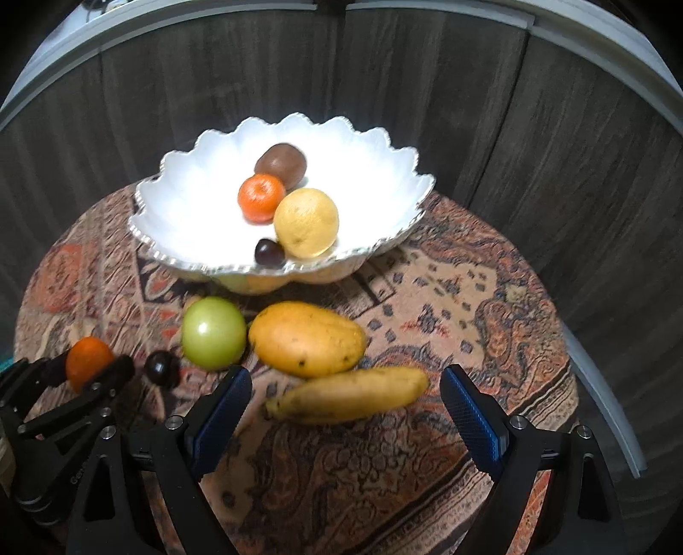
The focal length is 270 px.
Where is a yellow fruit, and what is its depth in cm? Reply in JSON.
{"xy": [304, 340], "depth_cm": 15.2}
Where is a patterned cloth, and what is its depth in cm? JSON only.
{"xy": [392, 482], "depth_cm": 13.2}
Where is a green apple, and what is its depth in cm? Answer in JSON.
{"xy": [214, 326], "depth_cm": 14.5}
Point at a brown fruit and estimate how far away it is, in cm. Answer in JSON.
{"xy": [283, 160], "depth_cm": 24.6}
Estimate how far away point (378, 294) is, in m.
0.216
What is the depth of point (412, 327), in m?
0.198
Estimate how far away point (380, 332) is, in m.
0.195
